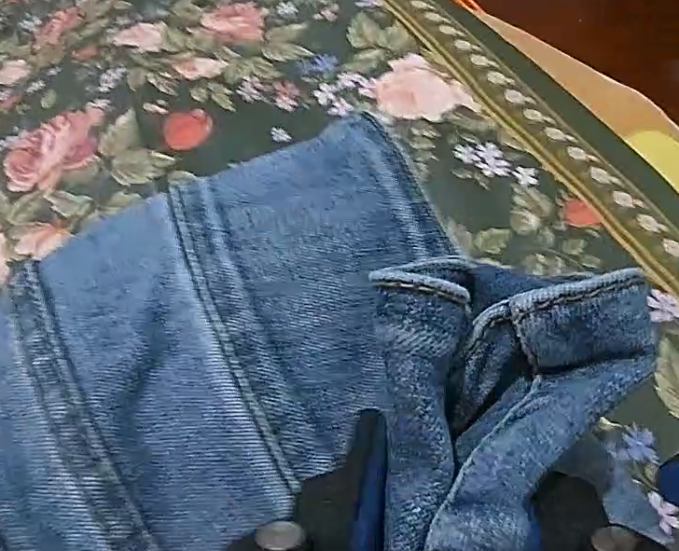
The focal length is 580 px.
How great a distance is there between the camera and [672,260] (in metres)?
0.234

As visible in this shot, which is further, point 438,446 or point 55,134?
point 55,134

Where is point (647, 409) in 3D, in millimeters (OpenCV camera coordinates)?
(115, 52, 190)

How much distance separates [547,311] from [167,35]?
364 mm

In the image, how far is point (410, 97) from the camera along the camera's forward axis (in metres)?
0.312

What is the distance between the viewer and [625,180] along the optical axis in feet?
0.887

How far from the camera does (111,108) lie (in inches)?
11.76

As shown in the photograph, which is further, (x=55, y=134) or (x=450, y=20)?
(x=450, y=20)

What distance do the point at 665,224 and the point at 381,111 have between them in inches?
6.45

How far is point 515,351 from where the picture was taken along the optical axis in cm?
10.4

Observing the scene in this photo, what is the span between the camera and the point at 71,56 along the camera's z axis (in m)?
0.373

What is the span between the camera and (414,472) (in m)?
0.094

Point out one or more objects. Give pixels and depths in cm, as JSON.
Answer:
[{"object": "bunched leg hems", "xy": [508, 337], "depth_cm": 10.3}, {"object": "floral bedspread", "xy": [98, 60], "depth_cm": 35.4}]

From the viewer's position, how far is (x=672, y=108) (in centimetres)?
108.9

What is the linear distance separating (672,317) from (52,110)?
1.200ft

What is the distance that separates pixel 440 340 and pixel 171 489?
7.3cm

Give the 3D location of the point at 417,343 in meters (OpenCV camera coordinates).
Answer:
(0.014, 0.013, 0.105)

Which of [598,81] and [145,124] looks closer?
[145,124]
